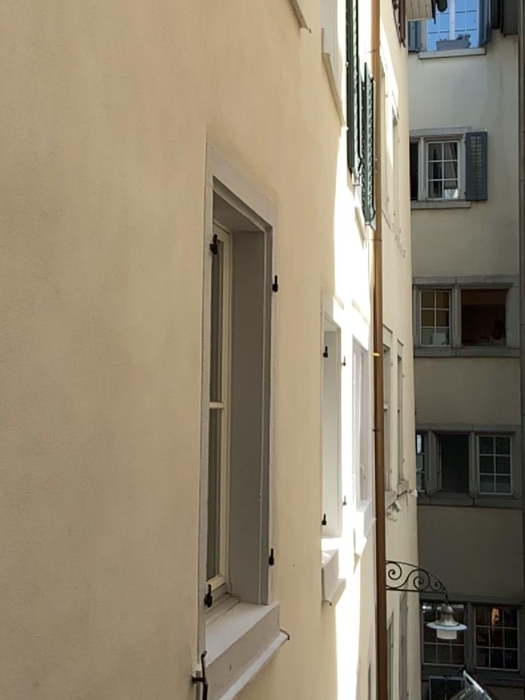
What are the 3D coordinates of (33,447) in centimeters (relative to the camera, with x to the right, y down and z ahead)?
(-44, 19, 215)

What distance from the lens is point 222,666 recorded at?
382 cm

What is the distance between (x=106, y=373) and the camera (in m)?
2.60

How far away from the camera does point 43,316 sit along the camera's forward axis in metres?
2.20

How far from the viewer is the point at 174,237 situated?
10.3 ft

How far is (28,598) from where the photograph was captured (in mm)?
2121

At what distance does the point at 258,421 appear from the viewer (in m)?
4.83

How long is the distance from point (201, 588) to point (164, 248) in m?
1.41

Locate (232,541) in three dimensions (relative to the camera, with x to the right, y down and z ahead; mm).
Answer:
(-125, 784, 4618)

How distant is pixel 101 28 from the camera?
252cm

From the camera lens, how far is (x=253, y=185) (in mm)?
4347

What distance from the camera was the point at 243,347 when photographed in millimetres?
4691

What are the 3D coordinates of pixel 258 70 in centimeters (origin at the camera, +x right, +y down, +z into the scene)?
(-1, -108, 428)
